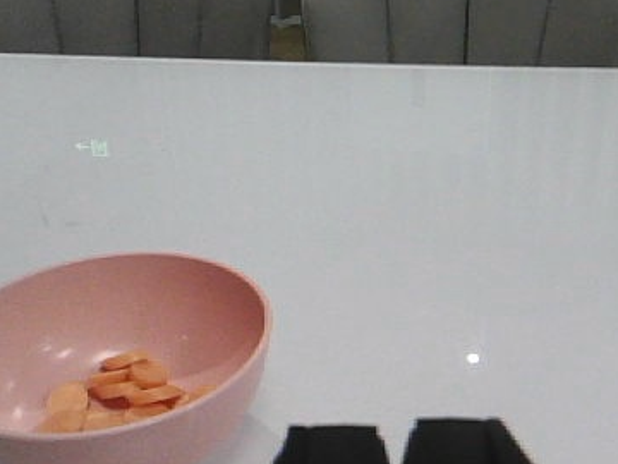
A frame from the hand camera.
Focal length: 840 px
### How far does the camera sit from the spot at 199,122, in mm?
771 mm.

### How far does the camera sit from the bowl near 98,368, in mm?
395 mm.

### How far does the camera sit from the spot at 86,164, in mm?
696 mm.

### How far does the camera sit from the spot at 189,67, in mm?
942 mm.

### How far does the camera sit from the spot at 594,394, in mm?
386 mm.

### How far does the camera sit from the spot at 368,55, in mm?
1166 mm.

